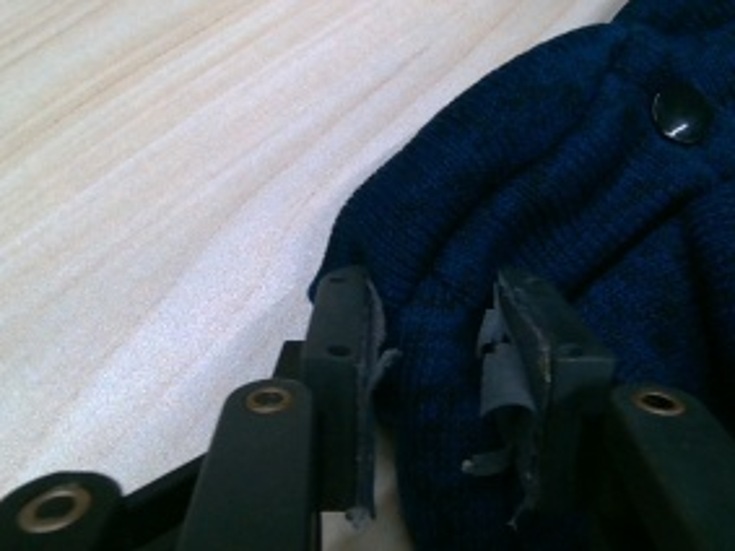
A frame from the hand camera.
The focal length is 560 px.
Need depth of the button at (676, 113) from the camera. Give it in metres. Number only. 0.094
Tell me if the point at (87, 357) is beyond 0.05 meters from the camera. Reply YES or NO. YES
Identify the one closer to the camera: the point at (193, 6) or the point at (383, 300). point at (383, 300)
Compare the depth of the point at (53, 487) and the point at (484, 518); which is closer to the camera? point at (53, 487)
How far from the camera would you say the point at (377, 222) is, in metres? Number only. 0.090
Depth estimate for the point at (575, 128), please. Give it in metres. Number only. 0.091
The button at (676, 113) and the point at (377, 222): distance, in metres? Number only. 0.054
Between the point at (87, 357) and the point at (575, 128), what's the distance, in metres? Number only. 0.100
